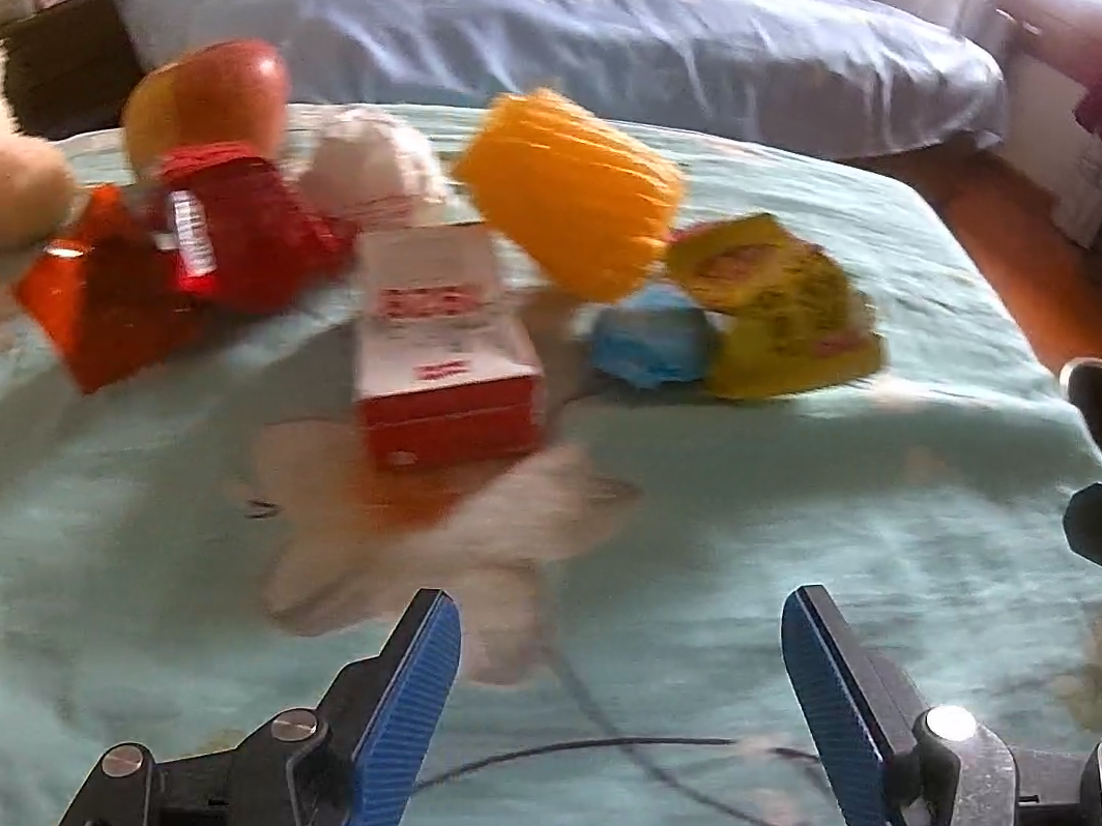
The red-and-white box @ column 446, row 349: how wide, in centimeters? Approximately 4.9 cm.
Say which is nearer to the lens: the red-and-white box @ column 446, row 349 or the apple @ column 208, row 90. The red-and-white box.
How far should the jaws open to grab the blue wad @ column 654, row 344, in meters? Approximately 0.042 m.
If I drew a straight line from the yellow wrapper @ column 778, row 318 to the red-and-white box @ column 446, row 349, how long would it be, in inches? Approximately 3.9 in.
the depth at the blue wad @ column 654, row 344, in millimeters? Approximately 205 mm.
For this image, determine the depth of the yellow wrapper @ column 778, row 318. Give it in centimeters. Approximately 19.1 cm.
